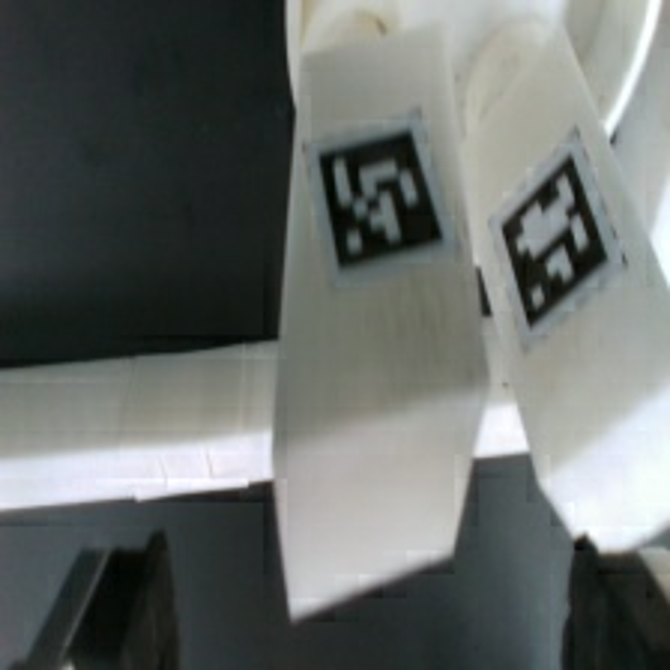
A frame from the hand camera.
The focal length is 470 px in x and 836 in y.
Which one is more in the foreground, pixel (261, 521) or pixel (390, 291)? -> Pixel (390, 291)
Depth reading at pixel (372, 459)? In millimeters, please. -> 78mm
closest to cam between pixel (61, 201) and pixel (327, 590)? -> Pixel (327, 590)
